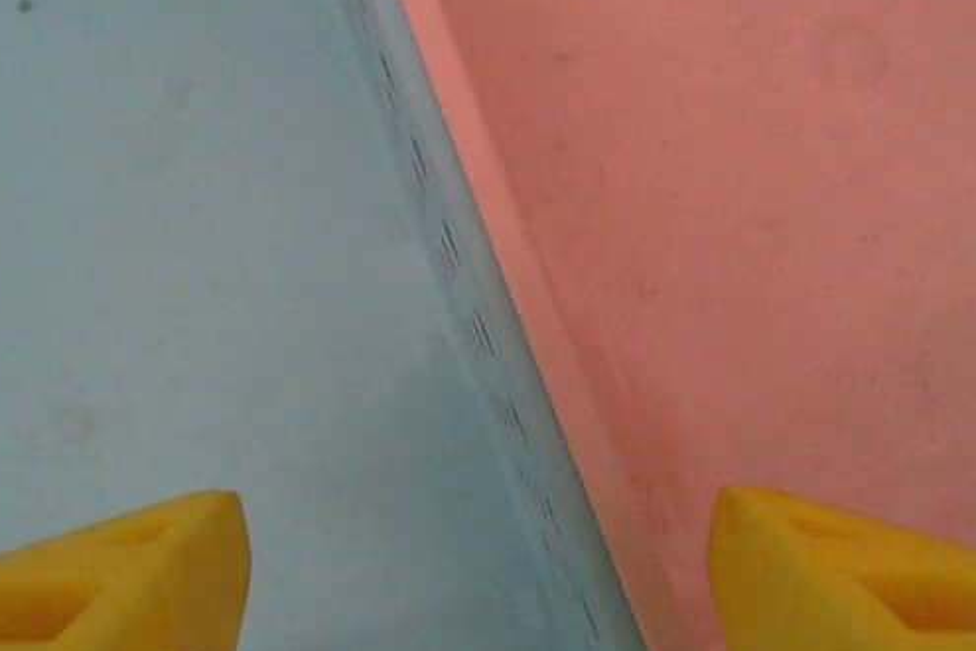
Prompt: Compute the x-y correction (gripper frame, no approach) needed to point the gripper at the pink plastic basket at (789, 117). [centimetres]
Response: 8.1 centimetres to the right and 1.3 centimetres up

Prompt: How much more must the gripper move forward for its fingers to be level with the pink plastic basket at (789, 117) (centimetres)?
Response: 12.2 centimetres

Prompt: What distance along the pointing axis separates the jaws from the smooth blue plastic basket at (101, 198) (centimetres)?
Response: 10.8 centimetres

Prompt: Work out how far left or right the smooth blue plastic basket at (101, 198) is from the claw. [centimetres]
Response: 9.2 centimetres to the left

